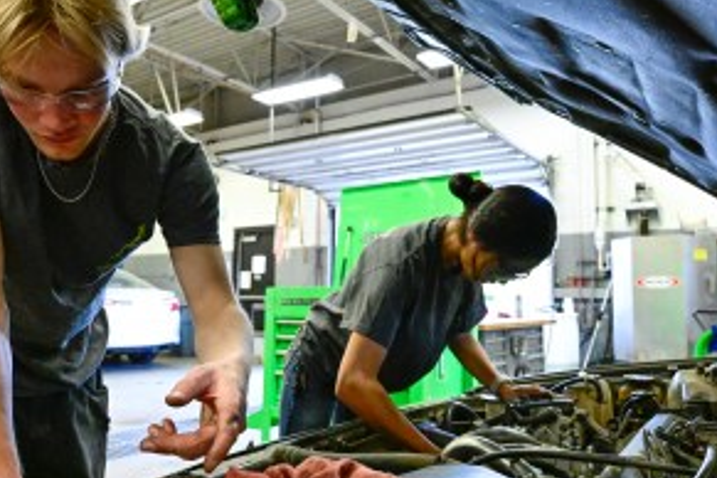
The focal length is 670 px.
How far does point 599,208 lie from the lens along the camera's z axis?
749 cm

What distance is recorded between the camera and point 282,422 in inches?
92.5

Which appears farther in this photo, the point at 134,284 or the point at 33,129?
the point at 134,284

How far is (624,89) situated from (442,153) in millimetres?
6000

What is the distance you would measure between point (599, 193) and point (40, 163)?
7169 mm

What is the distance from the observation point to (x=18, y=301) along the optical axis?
1.23 m

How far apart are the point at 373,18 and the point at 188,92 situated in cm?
444

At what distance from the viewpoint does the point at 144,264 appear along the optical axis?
11.7m

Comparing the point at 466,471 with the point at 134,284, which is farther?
the point at 134,284

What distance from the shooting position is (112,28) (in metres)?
0.98

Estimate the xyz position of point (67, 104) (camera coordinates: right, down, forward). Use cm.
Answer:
(-44, -20, 100)

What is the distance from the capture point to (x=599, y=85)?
1.25 metres

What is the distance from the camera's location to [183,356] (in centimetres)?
1025

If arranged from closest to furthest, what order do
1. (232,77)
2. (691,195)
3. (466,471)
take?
(466,471)
(691,195)
(232,77)

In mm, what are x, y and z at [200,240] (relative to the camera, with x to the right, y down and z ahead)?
(-317, 2, 1334)

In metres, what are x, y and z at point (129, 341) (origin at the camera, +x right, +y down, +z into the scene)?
(-2.63, 1.17, 7.60)

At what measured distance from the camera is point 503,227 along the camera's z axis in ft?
5.70

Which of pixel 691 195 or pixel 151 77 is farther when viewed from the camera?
pixel 151 77

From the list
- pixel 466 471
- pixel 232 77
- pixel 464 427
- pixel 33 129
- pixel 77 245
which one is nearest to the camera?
pixel 466 471

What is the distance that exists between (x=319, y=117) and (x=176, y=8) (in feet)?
9.87

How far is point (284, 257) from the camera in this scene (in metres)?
9.60

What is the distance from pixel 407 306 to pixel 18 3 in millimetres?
1320

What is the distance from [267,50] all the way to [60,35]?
846 cm
